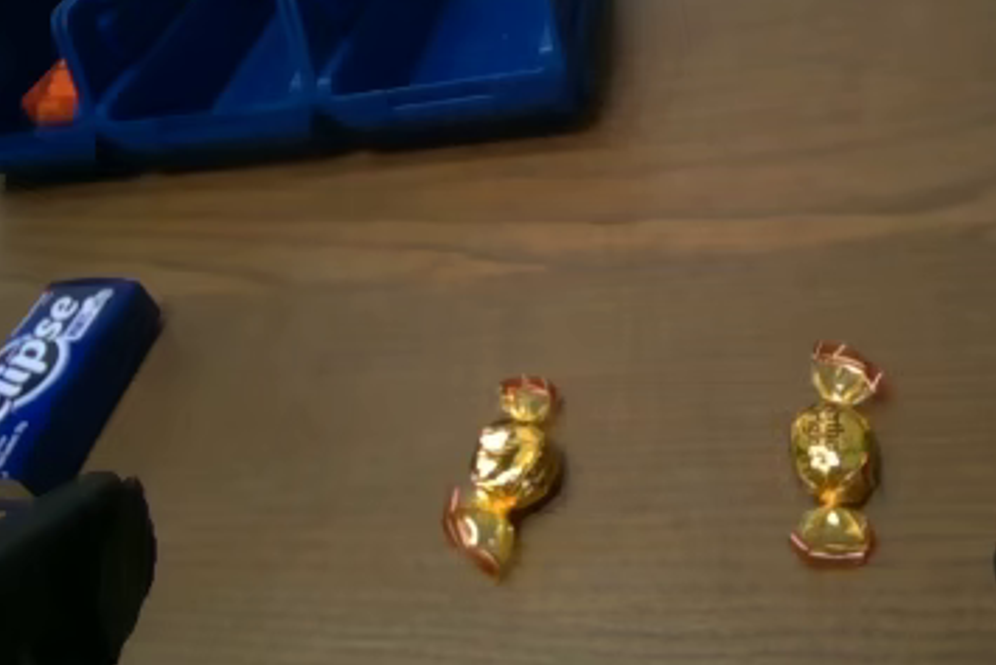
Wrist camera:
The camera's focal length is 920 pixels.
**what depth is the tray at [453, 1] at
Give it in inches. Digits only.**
18.2

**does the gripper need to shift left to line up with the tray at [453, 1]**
Yes.

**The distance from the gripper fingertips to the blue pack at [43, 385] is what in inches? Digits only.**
9.9

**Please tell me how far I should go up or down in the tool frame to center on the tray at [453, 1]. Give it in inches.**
2.2 down

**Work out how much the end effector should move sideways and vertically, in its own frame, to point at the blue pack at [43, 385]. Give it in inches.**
6.8 to the left and 4.4 down

